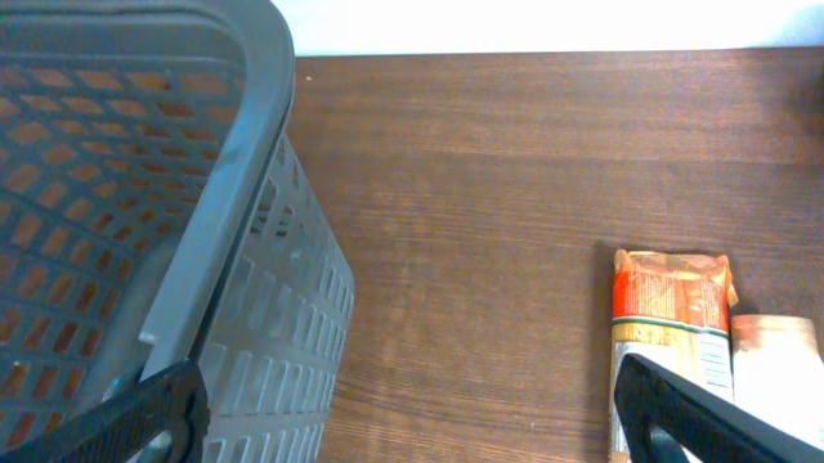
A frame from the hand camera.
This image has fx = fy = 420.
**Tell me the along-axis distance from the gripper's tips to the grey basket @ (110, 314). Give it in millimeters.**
258

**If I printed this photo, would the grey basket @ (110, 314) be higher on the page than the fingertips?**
yes

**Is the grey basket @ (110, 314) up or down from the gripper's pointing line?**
down

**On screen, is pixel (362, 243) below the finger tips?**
no

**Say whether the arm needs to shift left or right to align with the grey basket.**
left

